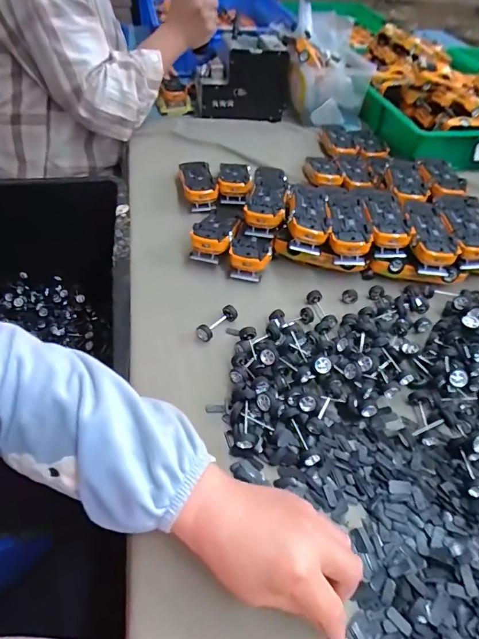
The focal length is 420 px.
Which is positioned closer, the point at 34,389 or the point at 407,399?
the point at 34,389

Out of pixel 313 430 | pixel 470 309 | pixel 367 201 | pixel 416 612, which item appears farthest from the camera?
pixel 367 201

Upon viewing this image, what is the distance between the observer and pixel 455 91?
765 mm

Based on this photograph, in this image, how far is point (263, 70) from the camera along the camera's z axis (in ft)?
2.724

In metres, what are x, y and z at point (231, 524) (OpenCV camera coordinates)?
(-0.006, 0.136, 0.277)

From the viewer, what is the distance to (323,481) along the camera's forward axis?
0.374 m

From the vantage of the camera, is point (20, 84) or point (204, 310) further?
point (20, 84)

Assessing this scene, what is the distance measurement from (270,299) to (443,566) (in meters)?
0.330

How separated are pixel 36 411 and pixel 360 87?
0.911 metres

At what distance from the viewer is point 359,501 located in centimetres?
36.6

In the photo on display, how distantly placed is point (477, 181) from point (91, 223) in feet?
2.245

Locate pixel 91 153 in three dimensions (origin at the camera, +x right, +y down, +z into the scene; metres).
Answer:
(-0.305, -0.341, 0.854)

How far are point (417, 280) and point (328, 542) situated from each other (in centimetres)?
38.3

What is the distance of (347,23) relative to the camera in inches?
36.72

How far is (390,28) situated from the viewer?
3.147 ft

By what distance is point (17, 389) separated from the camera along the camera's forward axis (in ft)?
0.964

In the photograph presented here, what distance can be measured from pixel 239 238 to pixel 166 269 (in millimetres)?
106

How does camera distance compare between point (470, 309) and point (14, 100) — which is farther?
point (14, 100)

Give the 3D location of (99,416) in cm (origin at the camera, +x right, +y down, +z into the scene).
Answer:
(-9.6, 6.7, 28.7)

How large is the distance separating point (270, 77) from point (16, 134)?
1.664ft

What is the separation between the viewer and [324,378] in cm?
42.9

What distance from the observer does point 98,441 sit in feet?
0.914

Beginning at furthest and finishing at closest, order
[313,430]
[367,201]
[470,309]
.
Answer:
[367,201], [470,309], [313,430]
